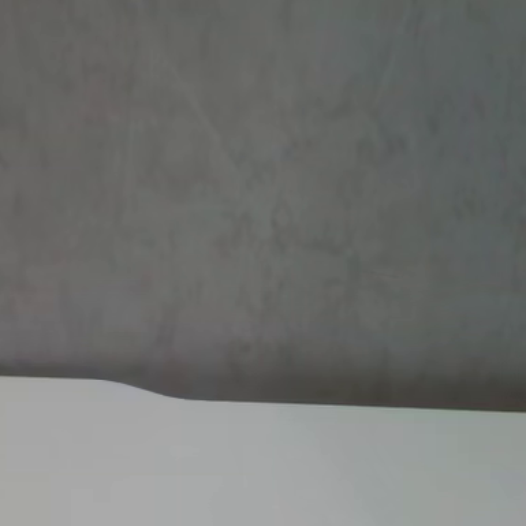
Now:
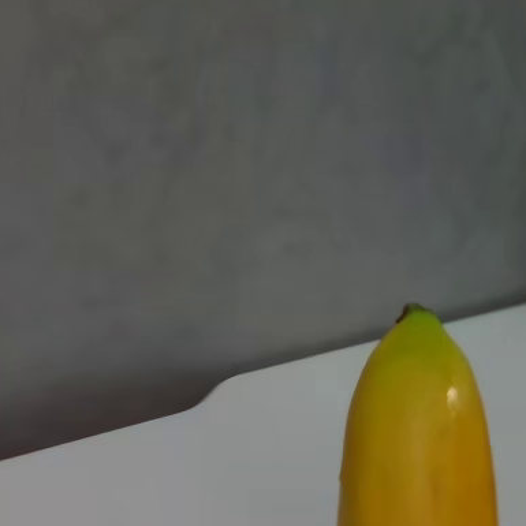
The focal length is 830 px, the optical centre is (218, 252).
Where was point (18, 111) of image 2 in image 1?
[511, 81]
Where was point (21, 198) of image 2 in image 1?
[491, 163]
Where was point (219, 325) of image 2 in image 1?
out of view
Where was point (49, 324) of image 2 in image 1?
[481, 295]
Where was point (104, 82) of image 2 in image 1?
out of view
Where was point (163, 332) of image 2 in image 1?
out of view
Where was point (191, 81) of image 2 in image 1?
out of view
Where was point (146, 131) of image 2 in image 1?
out of view
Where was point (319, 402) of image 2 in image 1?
out of view
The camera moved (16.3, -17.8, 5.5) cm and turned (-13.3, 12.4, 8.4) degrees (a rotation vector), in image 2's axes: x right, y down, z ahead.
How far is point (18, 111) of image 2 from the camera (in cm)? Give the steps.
Match in image 1: (511, 81)
Lens distortion: small
Corrected for the turn = (511, 81) rotated by (13.3, -12.4, -8.4) degrees = (293, -150)
Shift in x = 293 - 18 = 275 px
Pixels from centre = 293 - 218 = 75 px
Depth = (focal length · move right - pixels from centre · move ahead) / shift = (830 · 16.3 - 75 · 5.5) / 275 = (13529 - 412.5) / 275 = 13116.5 / 275 = 47.7 cm
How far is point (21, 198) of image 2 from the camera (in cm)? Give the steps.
Match in image 1: (491, 163)
Lens distortion: small
Corrected for the turn = (491, 163) rotated by (13.3, -12.4, -8.4) degrees = (282, -59)
Shift in x = 282 - 21 = 261 px
Pixels from centre = 282 - 218 = 64 px
Depth = (focal length · move right - pixels from centre · move ahead) / shift = (830 · 16.3 - 64 · 5.5) / 261 = (13529 - 352) / 261 = 13177 / 261 = 50.5 cm
